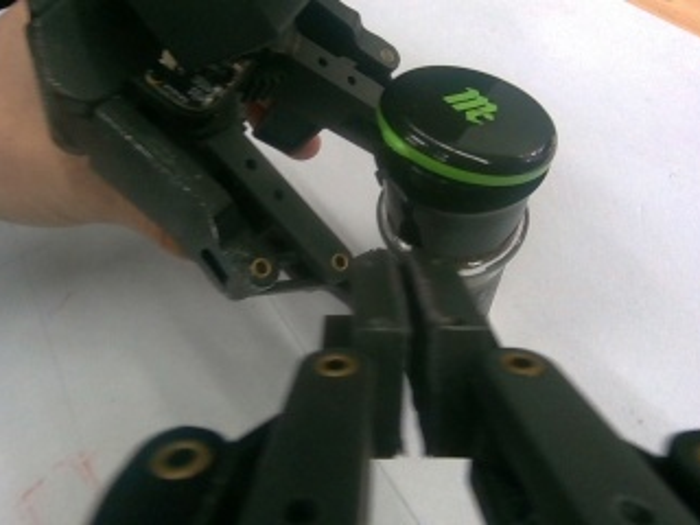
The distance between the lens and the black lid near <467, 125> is 10.1 centimeters.
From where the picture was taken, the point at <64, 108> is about 9.9 centimeters away.
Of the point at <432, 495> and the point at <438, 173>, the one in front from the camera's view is the point at <438, 173>.
